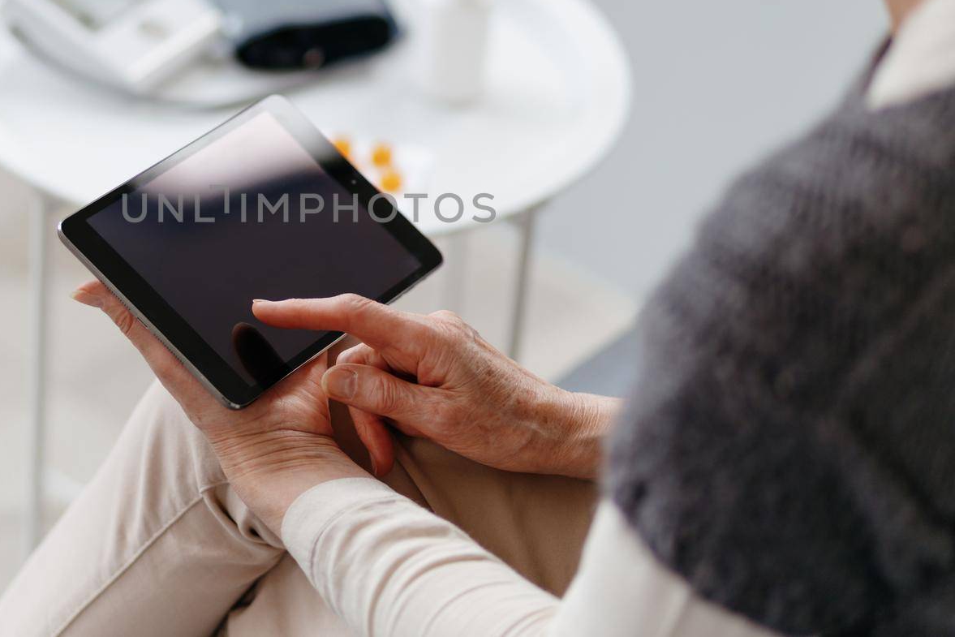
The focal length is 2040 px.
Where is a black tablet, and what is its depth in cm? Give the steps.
Position in the image: (245, 244)
Opposite edges: (89, 267), (416, 228)
Apparent span = sqrt((416 - 89)^2 + (267 - 228)^2) = 329 px
True span: about 17.0 cm
Distance from the camera = focal length * true span / apparent span = 2040 * 17.0 / 329 = 105.4 cm
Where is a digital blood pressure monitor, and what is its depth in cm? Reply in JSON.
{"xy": [108, 14], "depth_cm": 131.2}
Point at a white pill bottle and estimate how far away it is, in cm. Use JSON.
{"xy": [453, 24], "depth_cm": 128.4}
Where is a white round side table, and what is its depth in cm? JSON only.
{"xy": [370, 96], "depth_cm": 131.3}
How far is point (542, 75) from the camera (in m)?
1.34
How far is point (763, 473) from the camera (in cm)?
81.1
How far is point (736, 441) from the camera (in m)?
0.81
